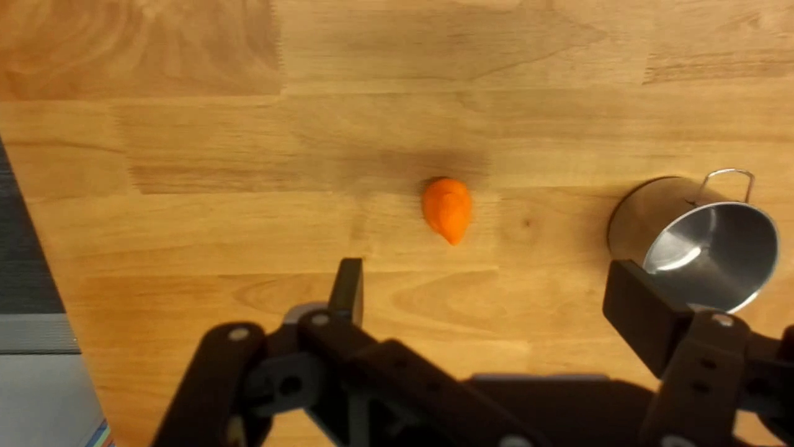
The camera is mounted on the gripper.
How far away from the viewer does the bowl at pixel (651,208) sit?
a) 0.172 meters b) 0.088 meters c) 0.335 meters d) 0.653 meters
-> c
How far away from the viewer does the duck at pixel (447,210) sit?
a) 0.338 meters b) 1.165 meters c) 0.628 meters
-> a
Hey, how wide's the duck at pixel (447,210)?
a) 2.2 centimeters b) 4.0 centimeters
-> b
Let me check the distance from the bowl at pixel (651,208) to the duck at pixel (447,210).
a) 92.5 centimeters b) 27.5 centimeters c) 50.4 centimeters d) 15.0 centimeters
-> d
